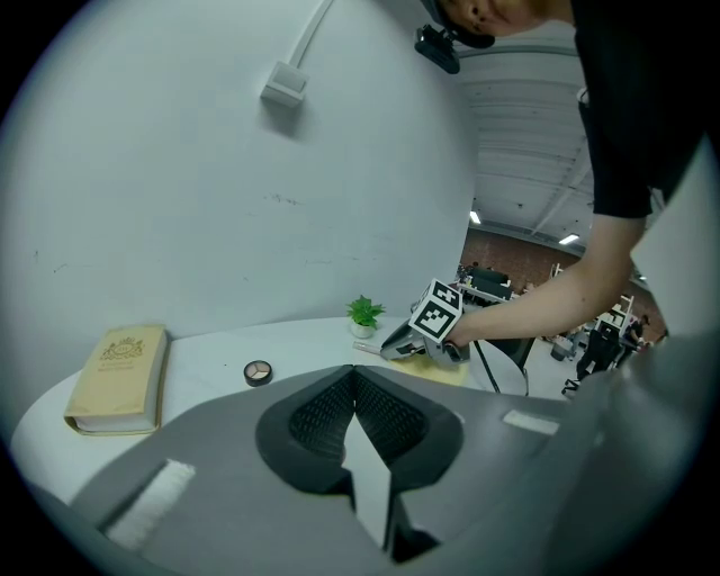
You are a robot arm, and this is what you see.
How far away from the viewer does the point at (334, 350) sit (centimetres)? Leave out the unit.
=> 38.0
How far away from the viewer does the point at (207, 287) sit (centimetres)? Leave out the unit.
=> 29.7
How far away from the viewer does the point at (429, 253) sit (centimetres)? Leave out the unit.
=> 102.7
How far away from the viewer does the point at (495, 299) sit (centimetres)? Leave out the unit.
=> 285.5
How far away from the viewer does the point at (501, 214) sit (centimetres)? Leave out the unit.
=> 365.5
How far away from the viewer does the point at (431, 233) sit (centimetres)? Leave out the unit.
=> 97.0
